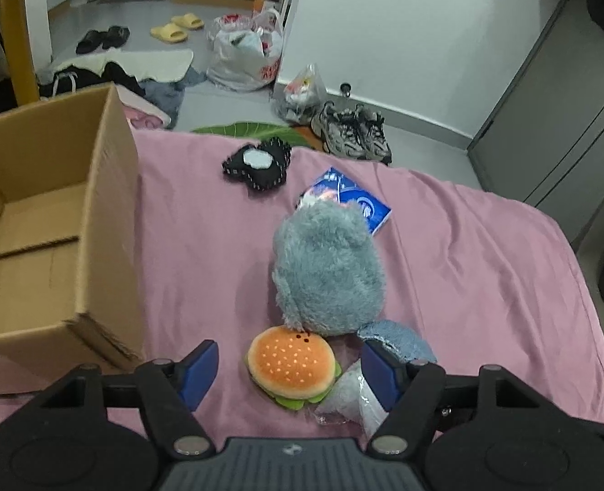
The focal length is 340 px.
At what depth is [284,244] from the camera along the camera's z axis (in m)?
0.205

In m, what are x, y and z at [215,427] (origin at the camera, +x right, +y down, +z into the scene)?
(-0.054, 0.115, 0.186)

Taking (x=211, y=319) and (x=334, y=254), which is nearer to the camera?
(x=334, y=254)

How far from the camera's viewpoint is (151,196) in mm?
279

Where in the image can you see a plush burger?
(290, 362)

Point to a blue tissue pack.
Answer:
[354,198]

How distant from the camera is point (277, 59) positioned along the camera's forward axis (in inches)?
44.82

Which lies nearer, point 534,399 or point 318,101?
point 534,399

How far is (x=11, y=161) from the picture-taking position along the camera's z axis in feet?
0.687

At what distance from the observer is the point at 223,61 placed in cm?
111.2

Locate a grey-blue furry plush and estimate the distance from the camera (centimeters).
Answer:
(328, 271), 19.4 centimeters

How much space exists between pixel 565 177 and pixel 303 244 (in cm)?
113.0

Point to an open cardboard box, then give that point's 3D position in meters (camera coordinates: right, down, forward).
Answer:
(22,245), at (-0.238, -0.005, 0.216)

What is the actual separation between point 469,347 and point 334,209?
0.183 meters

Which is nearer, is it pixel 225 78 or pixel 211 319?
pixel 211 319

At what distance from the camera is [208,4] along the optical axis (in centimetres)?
181.4

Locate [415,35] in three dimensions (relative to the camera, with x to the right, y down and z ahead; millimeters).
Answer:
(421, -777, 1016)

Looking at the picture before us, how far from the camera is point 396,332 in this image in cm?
21.1

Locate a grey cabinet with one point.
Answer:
(577,122)

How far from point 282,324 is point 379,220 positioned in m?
0.128

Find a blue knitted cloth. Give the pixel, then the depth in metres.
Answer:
(400,337), 0.206 metres

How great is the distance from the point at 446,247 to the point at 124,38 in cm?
178.2

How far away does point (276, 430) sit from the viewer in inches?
7.65
